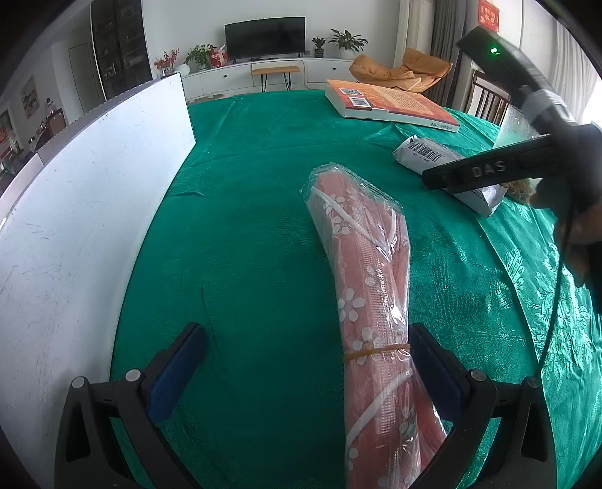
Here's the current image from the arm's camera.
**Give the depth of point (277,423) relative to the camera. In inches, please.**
~3.3 inches

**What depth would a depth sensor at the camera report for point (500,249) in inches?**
~5.6 inches

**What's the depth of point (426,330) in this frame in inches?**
~3.6 inches

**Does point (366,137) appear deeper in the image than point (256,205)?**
yes

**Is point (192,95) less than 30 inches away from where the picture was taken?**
no

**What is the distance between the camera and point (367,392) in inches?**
~2.8 inches

